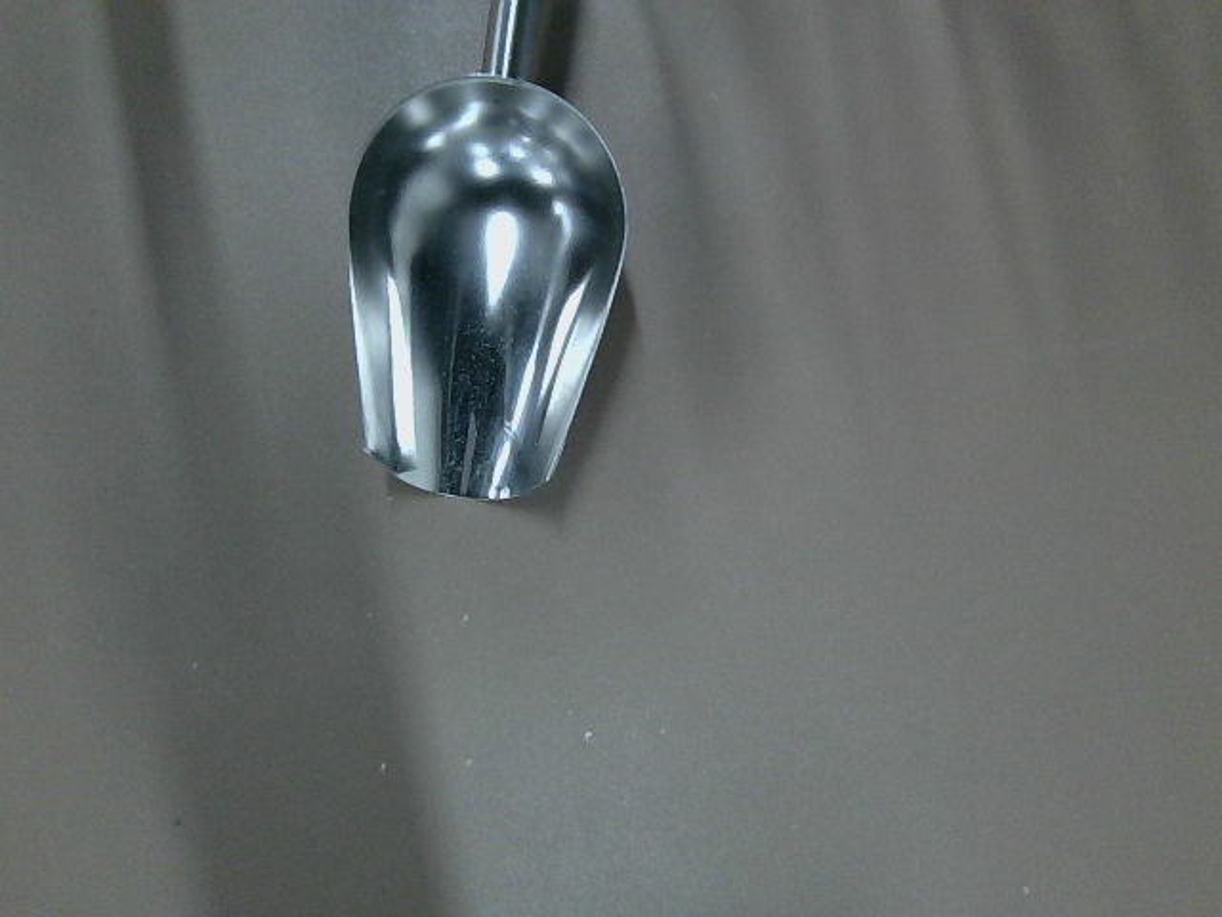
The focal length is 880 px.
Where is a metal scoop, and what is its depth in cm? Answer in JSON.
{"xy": [485, 228], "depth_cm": 30.8}
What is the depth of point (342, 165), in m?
0.339
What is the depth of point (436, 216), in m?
0.305
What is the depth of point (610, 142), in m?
0.346
